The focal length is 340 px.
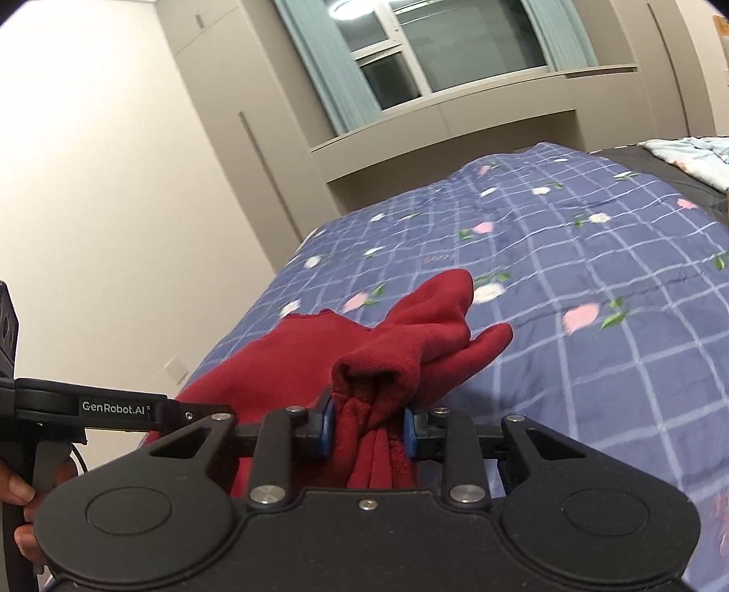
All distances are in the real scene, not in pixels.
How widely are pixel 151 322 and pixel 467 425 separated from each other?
1.469 metres

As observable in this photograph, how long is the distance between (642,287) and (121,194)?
1710mm

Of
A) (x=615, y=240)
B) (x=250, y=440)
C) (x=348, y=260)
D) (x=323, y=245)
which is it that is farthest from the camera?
(x=323, y=245)

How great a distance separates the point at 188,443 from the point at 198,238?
1735 millimetres

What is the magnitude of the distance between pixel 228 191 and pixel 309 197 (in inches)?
20.21

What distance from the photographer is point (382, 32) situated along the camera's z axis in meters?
1.729

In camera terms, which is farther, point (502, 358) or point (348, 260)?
point (348, 260)

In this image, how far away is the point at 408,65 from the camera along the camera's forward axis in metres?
1.833

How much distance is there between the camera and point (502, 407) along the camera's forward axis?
0.897 feet

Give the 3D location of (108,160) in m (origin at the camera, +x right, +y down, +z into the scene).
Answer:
(-1.162, -0.682, 1.067)

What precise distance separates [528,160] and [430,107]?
75.3 cm

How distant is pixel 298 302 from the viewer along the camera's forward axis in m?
0.690

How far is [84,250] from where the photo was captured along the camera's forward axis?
3.134 ft

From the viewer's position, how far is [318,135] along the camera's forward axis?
178.3 centimetres

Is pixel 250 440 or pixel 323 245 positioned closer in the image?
pixel 250 440

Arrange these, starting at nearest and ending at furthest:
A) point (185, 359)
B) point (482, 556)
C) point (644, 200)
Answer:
1. point (482, 556)
2. point (644, 200)
3. point (185, 359)

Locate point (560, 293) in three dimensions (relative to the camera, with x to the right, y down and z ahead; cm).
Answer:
(22.4, -2.3, 35.6)

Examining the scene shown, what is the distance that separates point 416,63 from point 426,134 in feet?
2.785

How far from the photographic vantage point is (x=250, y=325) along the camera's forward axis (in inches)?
27.25

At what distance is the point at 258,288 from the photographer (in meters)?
1.903

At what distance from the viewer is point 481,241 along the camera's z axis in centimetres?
61.1

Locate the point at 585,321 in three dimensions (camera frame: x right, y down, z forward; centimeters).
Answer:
(22.1, 0.8, 29.8)

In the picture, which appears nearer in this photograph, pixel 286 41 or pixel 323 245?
pixel 323 245
